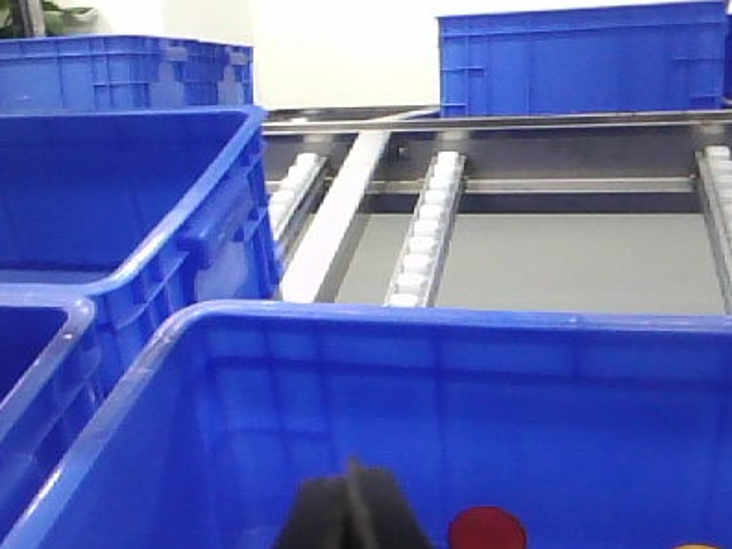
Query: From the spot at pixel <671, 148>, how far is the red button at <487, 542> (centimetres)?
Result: ~76.7 cm.
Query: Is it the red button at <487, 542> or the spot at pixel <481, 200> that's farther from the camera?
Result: The spot at pixel <481, 200>.
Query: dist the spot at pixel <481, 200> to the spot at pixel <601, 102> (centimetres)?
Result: ~45.0 cm.
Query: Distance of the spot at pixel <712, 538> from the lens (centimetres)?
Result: ~50.2 cm.
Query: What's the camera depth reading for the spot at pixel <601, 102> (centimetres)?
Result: ~147.3 cm.
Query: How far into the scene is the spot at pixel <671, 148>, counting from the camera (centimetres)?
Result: ~109.6 cm.
